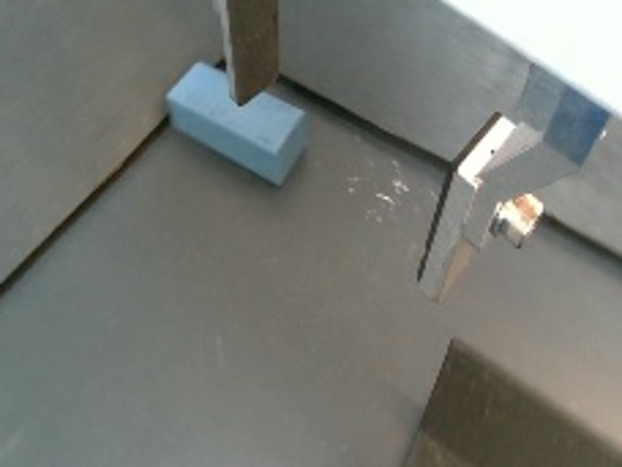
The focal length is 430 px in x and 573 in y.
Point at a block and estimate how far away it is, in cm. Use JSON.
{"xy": [265, 135], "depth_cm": 30.2}
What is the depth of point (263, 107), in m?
0.32
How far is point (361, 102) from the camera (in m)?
0.34
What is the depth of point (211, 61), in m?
0.37
